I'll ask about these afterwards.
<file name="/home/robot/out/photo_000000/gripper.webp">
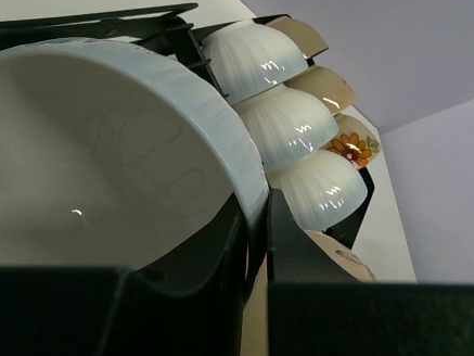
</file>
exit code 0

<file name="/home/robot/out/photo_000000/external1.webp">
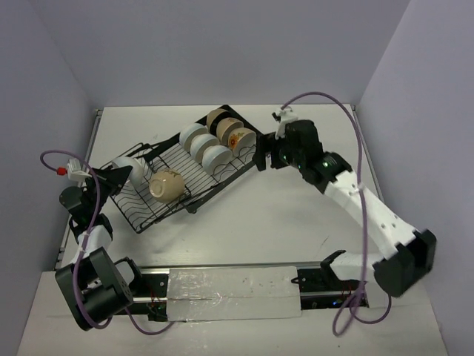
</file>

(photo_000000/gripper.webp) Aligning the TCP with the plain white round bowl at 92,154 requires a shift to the left.
